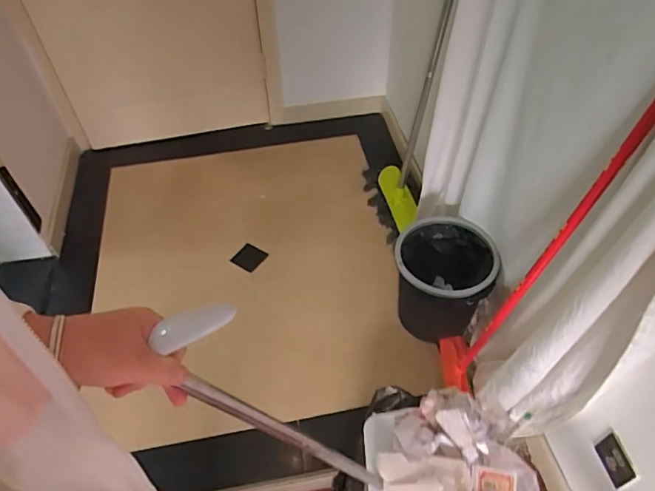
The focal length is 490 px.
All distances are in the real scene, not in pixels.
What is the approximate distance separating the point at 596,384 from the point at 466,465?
0.308 metres

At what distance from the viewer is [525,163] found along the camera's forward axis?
1.061 meters

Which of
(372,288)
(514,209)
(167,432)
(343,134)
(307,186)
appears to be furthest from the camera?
(343,134)

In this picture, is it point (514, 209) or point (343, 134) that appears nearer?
point (514, 209)

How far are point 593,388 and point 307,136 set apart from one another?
158.7cm

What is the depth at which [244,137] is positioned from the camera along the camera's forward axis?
2223 mm

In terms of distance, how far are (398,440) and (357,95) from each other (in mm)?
1669

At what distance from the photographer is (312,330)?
1553mm

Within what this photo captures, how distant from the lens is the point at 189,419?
128.4 cm

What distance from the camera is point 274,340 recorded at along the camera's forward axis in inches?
61.13

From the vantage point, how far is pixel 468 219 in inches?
52.56

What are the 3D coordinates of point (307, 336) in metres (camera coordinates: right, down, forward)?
(-0.063, 0.287, 1.546)

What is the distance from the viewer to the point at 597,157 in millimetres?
801

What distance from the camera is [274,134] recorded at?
7.280ft

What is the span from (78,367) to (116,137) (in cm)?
202.4

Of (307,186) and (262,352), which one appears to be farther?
(307,186)

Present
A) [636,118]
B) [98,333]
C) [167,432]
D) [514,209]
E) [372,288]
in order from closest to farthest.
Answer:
[98,333] < [636,118] < [514,209] < [167,432] < [372,288]

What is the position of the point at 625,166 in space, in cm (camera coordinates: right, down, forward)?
(44.1, -11.8, 72.9)

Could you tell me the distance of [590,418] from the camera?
0.990 meters

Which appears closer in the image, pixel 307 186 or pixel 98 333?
pixel 98 333

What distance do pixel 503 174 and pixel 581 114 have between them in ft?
1.137

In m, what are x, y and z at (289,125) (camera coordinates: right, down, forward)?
(-0.170, -0.531, 2.176)

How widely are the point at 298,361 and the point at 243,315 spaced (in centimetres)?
23.7
